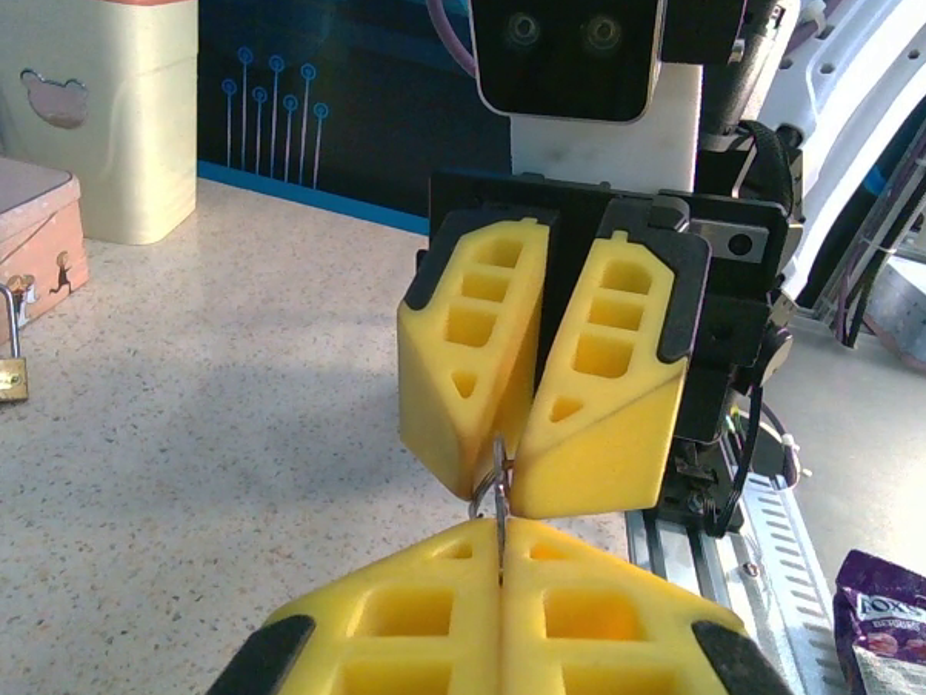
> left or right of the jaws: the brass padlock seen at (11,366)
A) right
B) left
B) left
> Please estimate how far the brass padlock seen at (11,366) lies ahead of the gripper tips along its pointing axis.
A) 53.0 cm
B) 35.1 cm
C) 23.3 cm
C) 23.3 cm
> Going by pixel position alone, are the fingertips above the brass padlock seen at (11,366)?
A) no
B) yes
A) no
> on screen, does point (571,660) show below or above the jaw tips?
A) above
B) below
B) below
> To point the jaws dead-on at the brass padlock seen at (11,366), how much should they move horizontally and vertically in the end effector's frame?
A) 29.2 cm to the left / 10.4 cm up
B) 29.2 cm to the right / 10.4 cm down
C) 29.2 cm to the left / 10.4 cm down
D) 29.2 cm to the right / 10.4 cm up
C) 29.2 cm to the left / 10.4 cm down
